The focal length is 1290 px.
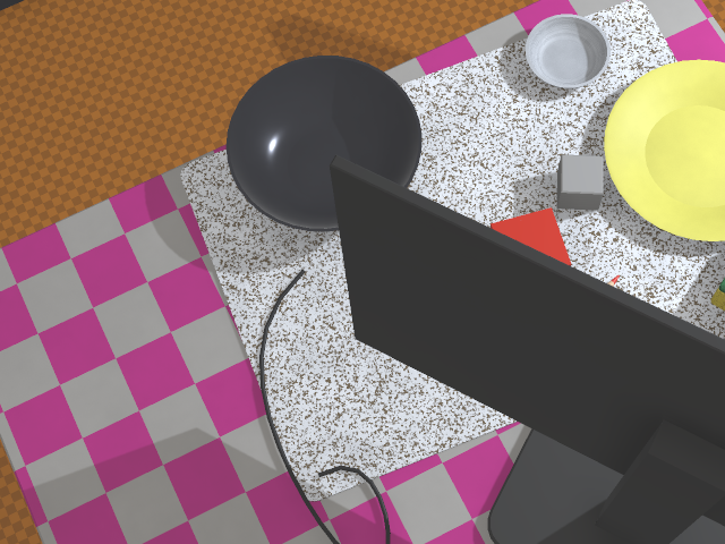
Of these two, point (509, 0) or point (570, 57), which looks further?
point (509, 0)

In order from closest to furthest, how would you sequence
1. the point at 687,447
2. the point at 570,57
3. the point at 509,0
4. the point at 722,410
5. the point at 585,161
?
the point at 722,410, the point at 687,447, the point at 585,161, the point at 570,57, the point at 509,0

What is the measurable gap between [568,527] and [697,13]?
1.733ft

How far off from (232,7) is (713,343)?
5.055ft

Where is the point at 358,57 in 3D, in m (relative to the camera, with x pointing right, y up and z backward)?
(-0.006, 0.345, -2.066)

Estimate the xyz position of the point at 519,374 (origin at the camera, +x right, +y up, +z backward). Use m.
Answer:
(0.111, -0.073, -0.914)

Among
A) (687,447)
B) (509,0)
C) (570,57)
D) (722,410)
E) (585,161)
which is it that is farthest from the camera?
(509,0)

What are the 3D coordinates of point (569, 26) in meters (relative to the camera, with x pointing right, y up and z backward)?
(0.201, 0.238, -1.251)

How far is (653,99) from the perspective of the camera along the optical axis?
1219mm

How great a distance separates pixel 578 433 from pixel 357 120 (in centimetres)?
40.7

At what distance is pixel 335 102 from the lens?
1228mm

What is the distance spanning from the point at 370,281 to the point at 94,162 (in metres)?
1.211

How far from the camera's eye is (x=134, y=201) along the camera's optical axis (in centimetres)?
121.9

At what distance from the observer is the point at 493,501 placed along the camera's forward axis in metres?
1.105

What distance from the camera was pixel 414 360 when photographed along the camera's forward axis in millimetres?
1022

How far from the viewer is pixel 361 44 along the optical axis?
81.65 inches

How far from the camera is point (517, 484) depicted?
109.6 cm

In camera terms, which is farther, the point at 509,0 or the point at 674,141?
the point at 509,0

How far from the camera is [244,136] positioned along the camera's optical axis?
3.926ft

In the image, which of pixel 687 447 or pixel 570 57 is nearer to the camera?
pixel 687 447

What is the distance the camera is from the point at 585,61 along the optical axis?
1.245 m

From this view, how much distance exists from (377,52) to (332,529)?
112.4 cm

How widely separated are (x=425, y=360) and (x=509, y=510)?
0.173 m
